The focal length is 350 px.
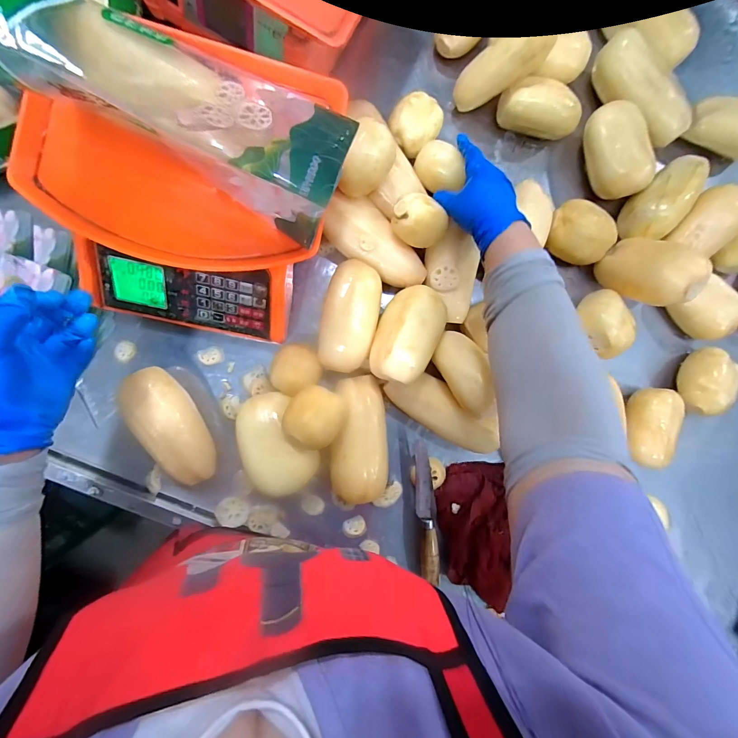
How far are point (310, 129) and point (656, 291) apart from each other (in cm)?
46.5

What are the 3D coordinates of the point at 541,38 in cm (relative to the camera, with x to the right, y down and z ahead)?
(20.7, -39.5, 41.9)

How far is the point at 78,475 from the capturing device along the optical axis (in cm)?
42.7

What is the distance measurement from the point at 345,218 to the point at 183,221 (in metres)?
0.18

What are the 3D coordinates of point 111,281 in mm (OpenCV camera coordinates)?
(-300, -102, 408)

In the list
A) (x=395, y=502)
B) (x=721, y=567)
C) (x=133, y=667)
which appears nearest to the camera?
(x=133, y=667)

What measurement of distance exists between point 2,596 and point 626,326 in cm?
66.3

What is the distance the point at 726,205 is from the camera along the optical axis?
49.3 centimetres

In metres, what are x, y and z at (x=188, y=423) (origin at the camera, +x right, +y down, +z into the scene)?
(-0.217, 0.066, 0.423)

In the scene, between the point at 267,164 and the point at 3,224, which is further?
the point at 3,224

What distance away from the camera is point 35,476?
0.925 feet

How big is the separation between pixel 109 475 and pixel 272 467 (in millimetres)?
220

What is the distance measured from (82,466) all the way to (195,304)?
0.26 m

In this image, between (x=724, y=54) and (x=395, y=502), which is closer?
(x=395, y=502)

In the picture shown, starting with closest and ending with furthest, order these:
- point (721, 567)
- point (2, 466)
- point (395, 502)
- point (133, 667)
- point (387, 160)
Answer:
point (133, 667) → point (2, 466) → point (387, 160) → point (395, 502) → point (721, 567)

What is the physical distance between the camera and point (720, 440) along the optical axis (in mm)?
569

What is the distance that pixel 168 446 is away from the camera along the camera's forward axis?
0.41 m

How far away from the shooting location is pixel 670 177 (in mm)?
497

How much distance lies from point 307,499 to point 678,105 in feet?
2.54

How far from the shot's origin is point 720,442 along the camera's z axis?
569 millimetres

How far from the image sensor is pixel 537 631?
21.0 centimetres

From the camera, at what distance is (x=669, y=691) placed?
0.514 ft

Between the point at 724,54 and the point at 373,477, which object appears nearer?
the point at 373,477
